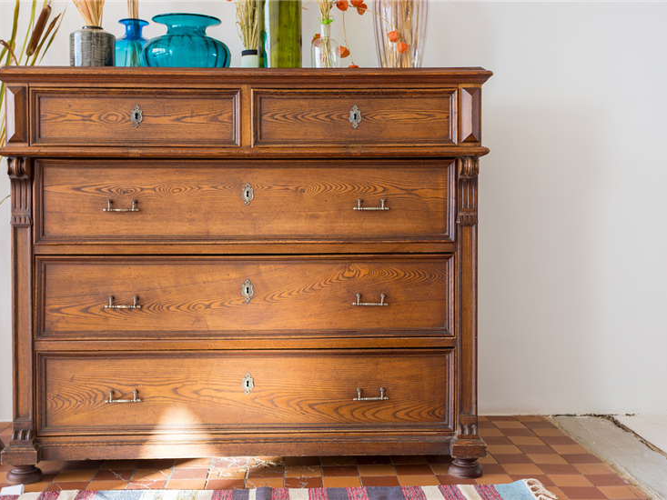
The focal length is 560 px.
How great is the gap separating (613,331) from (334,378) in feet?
4.68

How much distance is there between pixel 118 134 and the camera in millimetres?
1704

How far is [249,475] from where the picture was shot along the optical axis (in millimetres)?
1841

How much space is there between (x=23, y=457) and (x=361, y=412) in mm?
1047

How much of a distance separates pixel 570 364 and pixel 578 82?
1235mm

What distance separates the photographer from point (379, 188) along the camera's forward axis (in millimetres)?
1763

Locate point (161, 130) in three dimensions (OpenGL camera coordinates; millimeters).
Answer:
(-528, 367, -1708)

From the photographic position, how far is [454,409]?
70.0 inches

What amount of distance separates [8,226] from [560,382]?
246 cm

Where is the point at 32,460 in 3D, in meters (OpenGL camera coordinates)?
(-0.92, -0.64, -1.70)

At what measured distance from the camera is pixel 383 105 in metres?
1.74

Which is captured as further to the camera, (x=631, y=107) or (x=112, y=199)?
(x=631, y=107)

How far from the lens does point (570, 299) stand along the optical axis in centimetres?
245

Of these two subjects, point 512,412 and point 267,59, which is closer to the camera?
point 267,59

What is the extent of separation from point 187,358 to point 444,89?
3.82 feet

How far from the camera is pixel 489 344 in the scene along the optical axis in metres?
2.45

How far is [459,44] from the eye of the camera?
2.39m

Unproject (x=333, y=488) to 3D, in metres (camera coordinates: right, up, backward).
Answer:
(0.00, -0.74, -1.73)

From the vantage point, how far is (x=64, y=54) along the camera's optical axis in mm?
2296

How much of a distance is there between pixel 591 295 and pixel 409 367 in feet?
3.70
